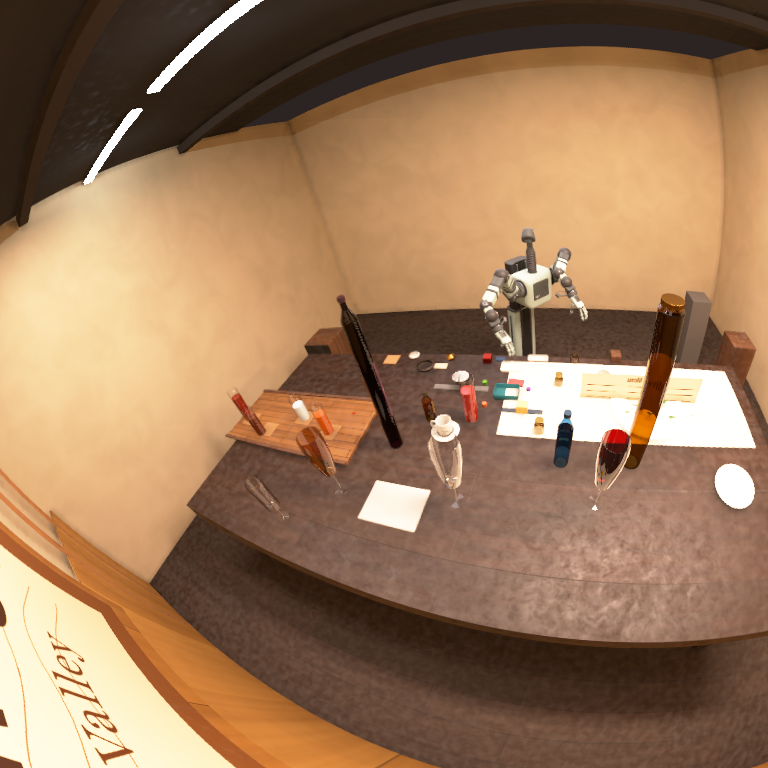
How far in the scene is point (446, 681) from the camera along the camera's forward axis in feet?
4.217

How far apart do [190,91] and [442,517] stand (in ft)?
8.924

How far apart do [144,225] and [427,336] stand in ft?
10.532

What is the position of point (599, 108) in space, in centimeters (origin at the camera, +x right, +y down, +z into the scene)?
(207.8, -265.7, 201.4)

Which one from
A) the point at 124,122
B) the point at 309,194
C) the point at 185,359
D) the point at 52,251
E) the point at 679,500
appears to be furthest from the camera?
the point at 309,194

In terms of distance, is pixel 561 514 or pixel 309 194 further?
pixel 309 194

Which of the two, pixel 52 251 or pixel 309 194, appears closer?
pixel 52 251

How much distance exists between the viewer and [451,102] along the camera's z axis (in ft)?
8.498

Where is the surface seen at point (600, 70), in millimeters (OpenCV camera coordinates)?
(2050, -2968, 1725)

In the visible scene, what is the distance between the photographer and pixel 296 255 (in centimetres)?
378.8

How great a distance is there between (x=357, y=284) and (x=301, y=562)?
13.129ft

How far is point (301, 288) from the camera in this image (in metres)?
3.922

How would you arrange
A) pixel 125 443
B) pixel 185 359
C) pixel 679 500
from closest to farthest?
pixel 679 500 → pixel 125 443 → pixel 185 359

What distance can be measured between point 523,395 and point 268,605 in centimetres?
213.3

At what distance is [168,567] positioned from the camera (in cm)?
226.9

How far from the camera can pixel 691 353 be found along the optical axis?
2164 millimetres

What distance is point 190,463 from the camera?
2681mm

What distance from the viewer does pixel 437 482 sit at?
149.2cm

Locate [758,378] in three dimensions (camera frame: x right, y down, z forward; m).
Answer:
(3.381, -0.050, 1.696)

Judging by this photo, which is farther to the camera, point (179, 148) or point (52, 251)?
point (179, 148)

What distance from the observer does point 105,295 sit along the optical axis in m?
1.895

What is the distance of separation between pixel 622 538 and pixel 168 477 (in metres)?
3.177

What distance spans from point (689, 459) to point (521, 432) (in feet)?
2.884
